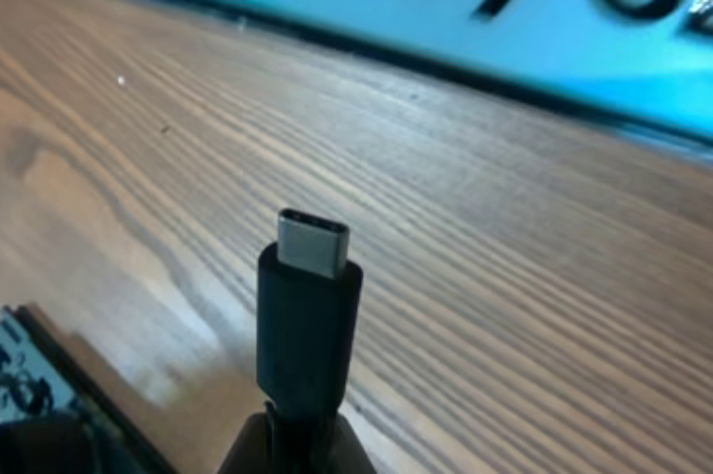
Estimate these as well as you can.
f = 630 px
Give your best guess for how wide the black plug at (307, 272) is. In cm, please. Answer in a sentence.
A grasp on the black plug at (307, 272) requires a jaw opening of about 1.3 centimeters.
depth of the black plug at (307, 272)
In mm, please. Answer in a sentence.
The black plug at (307, 272) has a depth from the camera of 83 millimeters.
